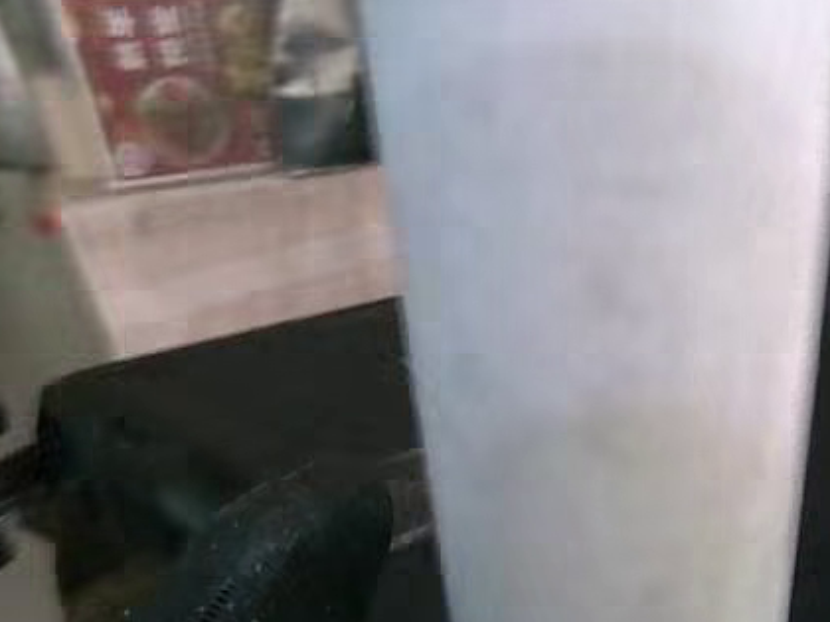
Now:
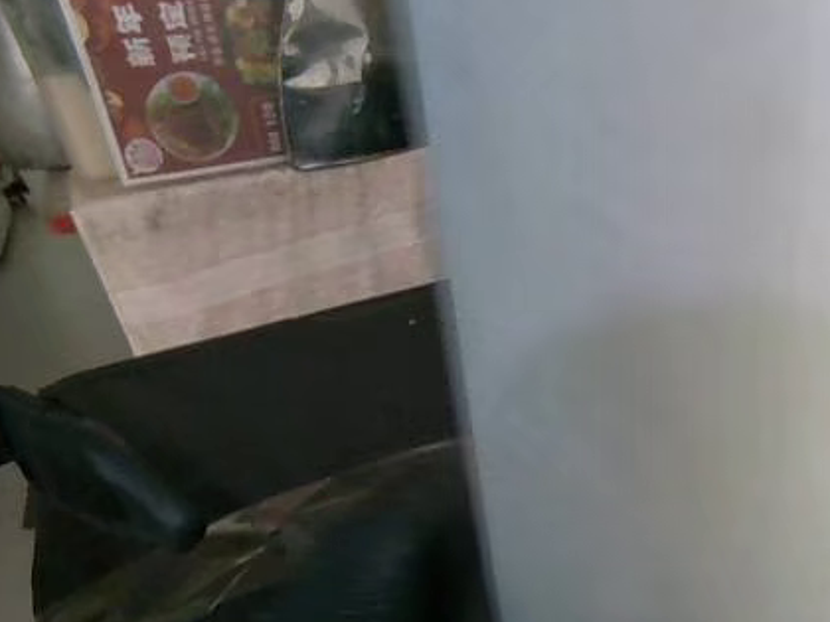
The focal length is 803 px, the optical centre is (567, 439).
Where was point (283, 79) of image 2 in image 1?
[274, 88]
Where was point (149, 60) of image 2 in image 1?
[141, 63]
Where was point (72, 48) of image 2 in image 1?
[61, 49]
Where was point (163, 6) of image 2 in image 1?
[157, 11]
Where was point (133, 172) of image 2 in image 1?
[123, 175]
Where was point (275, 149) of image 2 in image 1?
[265, 155]
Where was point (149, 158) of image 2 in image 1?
[138, 161]
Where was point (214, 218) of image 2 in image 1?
[203, 222]
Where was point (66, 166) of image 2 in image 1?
[52, 167]
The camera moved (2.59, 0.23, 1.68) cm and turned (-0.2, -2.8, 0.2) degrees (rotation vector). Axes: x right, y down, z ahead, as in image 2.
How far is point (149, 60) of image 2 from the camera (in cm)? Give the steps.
In image 1: (141, 63)
Lens distortion: small
Without the rotation = (141, 63) rotated by (0.2, 2.8, -0.2) degrees = (188, 70)
Parallax in x = 188 - 149 = 39 px
Pixels from centre = 188 - 567 = -379 px
Depth = (focal length * move right - pixels from centre * move ahead) / parallax = (803 * 2.59 - (-379) * 1.68) / 39 = (2079.77 - (-636.72)) / 39 = 2716.49 / 39 = 69.7 cm
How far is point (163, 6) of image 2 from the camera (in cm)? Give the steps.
In image 1: (157, 11)
Lens distortion: small
Without the rotation = (157, 11) rotated by (0.2, 2.8, -0.2) degrees = (203, 19)
Parallax in x = 203 - 163 = 40 px
Pixels from centre = 203 - 567 = -364 px
Depth = (focal length * move right - pixels from centre * move ahead) / parallax = (803 * 2.59 - (-364) * 1.68) / 40 = (2079.77 - (-611.52)) / 40 = 2691.29 / 40 = 67.3 cm
